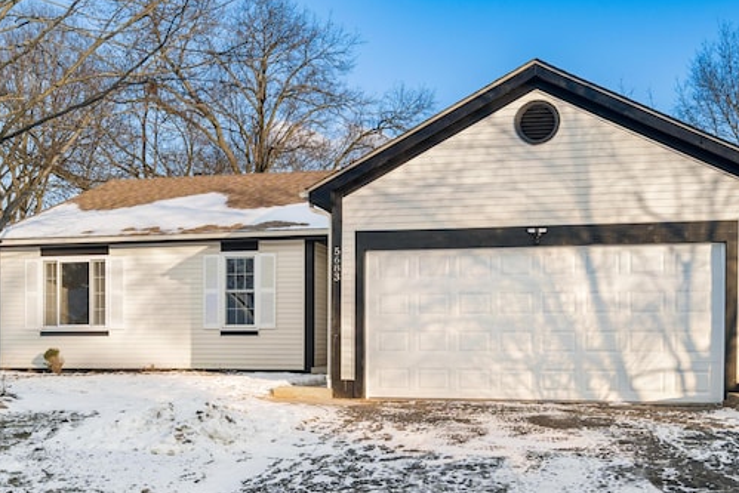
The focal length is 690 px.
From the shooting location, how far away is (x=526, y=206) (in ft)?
33.8

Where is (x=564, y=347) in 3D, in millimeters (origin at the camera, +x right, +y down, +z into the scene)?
(2879, 1482, 10070)

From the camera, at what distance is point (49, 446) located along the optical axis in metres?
7.17

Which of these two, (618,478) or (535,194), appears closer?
(618,478)

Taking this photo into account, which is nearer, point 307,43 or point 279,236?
point 279,236

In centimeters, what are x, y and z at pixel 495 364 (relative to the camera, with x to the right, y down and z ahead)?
(189, 178, 1028)

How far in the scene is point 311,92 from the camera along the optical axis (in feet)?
99.1

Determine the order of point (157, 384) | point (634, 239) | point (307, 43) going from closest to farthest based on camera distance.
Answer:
point (634, 239) → point (157, 384) → point (307, 43)

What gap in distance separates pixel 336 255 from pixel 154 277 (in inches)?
216

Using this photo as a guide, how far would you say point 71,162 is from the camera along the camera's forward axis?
26378 mm

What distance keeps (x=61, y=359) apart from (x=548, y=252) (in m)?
10.6

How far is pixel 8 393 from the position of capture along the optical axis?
10.5m

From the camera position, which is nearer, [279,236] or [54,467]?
[54,467]

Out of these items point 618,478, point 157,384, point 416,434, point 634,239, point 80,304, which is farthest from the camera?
point 80,304

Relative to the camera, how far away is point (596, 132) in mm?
10125

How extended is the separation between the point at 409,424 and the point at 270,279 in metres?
6.21

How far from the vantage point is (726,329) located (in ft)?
31.1

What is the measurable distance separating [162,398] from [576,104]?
746 centimetres

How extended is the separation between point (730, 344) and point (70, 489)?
27.5 ft

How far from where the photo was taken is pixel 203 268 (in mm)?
14397

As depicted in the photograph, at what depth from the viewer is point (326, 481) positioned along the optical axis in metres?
5.98

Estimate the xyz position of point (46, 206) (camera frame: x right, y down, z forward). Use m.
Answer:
(-13.49, -1.66, 29.63)

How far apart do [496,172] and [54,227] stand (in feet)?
33.6
